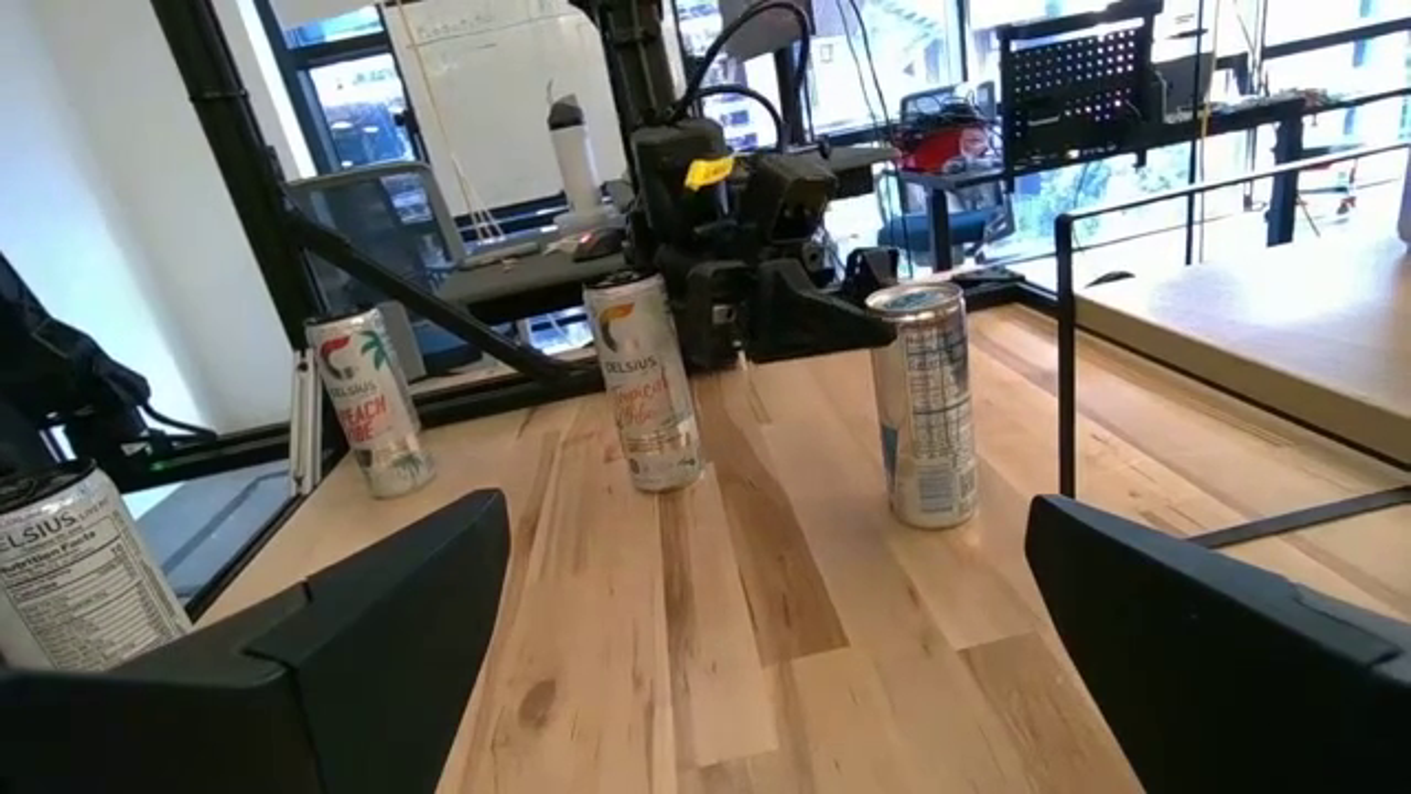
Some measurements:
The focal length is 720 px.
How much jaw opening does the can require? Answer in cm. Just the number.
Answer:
5.1
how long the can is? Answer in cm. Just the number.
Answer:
14.2
